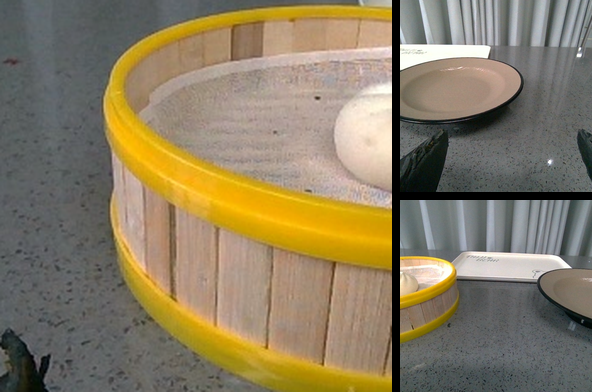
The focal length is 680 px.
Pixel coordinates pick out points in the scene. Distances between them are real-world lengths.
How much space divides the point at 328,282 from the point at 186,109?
0.151 metres

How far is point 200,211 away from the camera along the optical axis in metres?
0.191

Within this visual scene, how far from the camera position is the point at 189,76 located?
0.323 m

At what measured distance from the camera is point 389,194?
25.6 cm

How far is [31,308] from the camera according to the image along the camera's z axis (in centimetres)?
24.0

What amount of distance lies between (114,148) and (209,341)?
70mm

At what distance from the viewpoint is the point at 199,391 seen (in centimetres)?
20.4

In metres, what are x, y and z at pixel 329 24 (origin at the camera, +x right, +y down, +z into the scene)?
(0.070, -0.088, 0.353)

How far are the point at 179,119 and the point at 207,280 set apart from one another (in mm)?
117

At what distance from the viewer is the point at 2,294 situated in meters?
0.247

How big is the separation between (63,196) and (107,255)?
2.12 inches

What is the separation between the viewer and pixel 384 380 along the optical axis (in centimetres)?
18.6

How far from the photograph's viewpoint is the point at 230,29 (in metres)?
0.335

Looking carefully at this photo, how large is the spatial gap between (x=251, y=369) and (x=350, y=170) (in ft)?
0.335

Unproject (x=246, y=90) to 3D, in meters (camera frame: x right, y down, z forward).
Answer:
(0.026, -0.052, 0.342)

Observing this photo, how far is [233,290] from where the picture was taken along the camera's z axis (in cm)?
19.5

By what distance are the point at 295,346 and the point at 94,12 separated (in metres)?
0.479

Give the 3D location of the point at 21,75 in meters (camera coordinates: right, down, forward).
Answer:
(-0.111, -0.076, 0.453)
